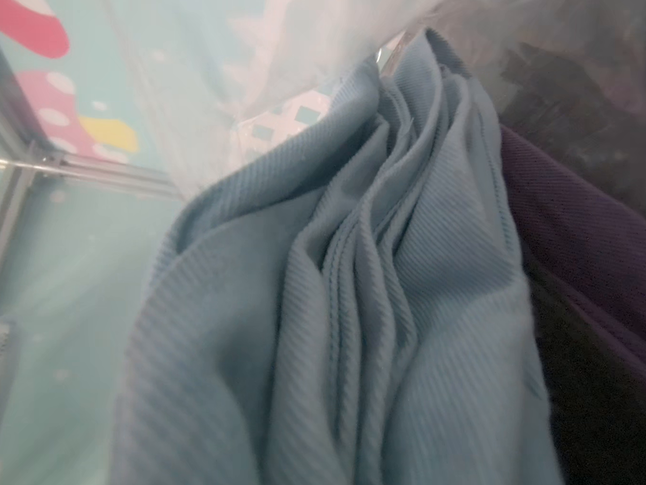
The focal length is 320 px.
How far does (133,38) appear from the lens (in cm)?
36.6

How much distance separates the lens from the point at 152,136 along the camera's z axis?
509 mm

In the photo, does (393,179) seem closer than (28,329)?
Yes

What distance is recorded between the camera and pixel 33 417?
1.476ft

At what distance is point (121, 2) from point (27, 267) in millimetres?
378

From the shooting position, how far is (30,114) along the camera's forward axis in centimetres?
46.8

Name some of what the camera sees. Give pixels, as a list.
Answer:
- light blue trousers [342, 312]

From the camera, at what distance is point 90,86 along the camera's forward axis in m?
0.428

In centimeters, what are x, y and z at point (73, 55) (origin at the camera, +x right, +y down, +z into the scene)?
(-28.1, -19.7, 38.7)

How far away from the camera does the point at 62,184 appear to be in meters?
0.548

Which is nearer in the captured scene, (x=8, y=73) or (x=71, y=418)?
(x=8, y=73)

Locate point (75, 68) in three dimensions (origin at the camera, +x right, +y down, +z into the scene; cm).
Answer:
(-29.0, -19.2, 40.3)

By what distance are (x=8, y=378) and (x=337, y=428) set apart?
47.8 centimetres

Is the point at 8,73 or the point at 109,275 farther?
the point at 109,275

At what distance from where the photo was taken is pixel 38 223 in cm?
51.9

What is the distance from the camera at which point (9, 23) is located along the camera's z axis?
35.6 cm

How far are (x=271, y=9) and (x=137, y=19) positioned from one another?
0.140 metres

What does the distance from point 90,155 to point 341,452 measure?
64.0 centimetres
